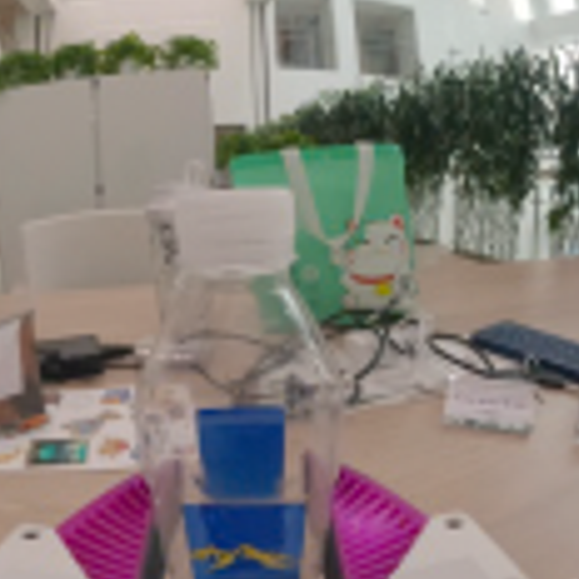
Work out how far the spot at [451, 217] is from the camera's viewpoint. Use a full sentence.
The distance from the camera to the spot at [451, 217] is 3.362 metres.
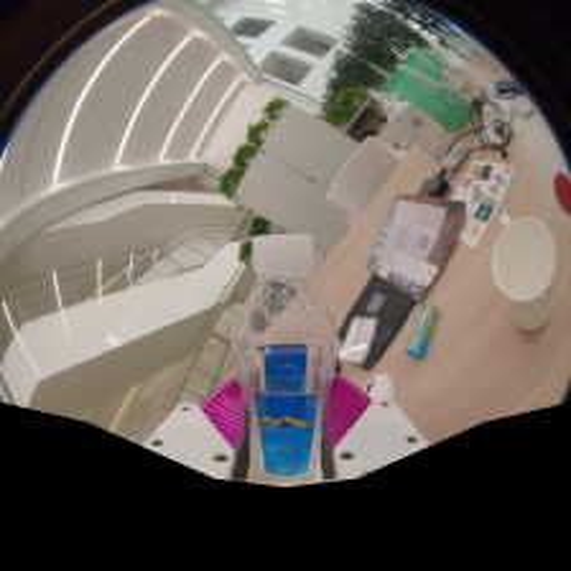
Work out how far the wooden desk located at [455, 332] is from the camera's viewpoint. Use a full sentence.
The distance from the camera to the wooden desk located at [455, 332] is 0.234 metres.
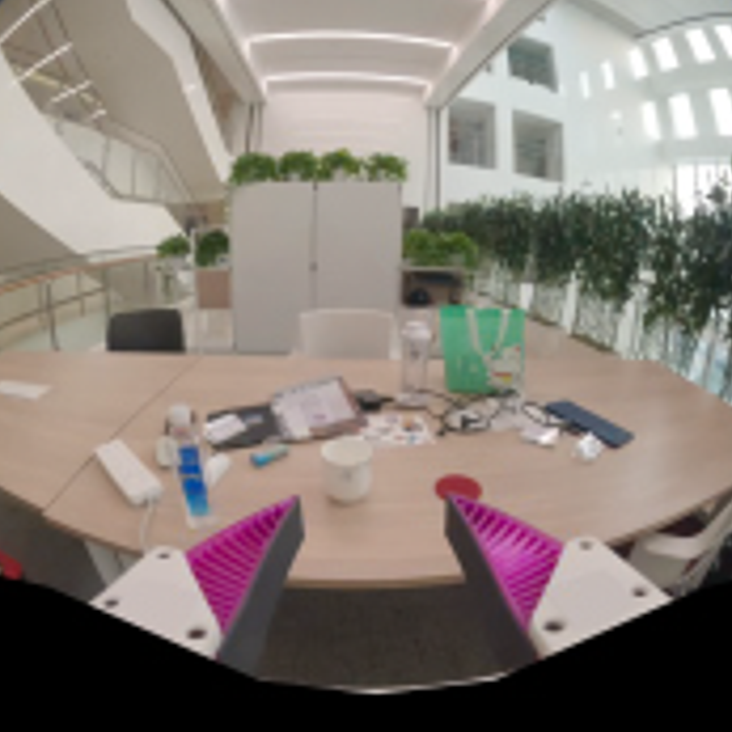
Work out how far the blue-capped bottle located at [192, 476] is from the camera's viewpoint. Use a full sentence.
The distance from the camera to the blue-capped bottle located at [192, 476] is 0.519 metres.
